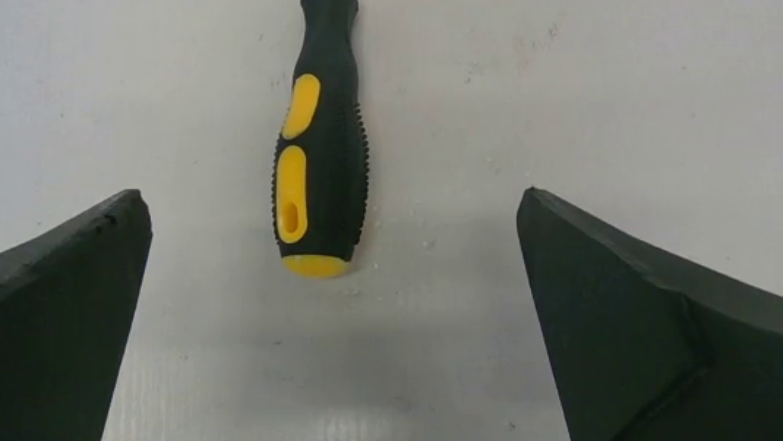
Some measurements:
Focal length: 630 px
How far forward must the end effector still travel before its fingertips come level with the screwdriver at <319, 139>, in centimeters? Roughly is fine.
~4 cm
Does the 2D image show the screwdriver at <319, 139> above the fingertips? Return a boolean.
True
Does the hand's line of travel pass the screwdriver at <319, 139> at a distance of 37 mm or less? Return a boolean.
True
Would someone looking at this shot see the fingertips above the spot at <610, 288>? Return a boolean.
True
